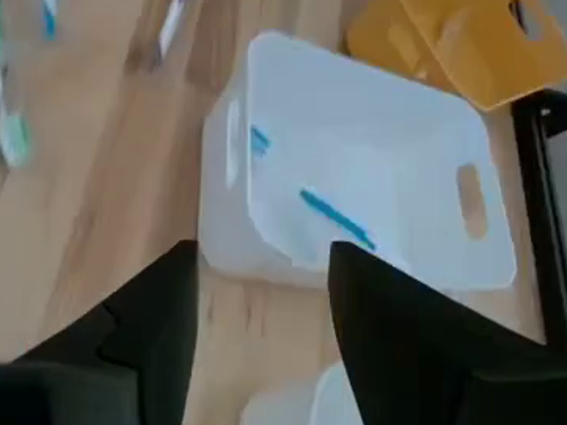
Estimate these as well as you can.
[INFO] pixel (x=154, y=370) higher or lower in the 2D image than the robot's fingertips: lower
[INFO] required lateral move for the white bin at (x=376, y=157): right
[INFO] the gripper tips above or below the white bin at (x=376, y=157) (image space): below
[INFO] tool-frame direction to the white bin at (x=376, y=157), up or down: down
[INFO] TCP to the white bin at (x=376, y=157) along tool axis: 11.8 in
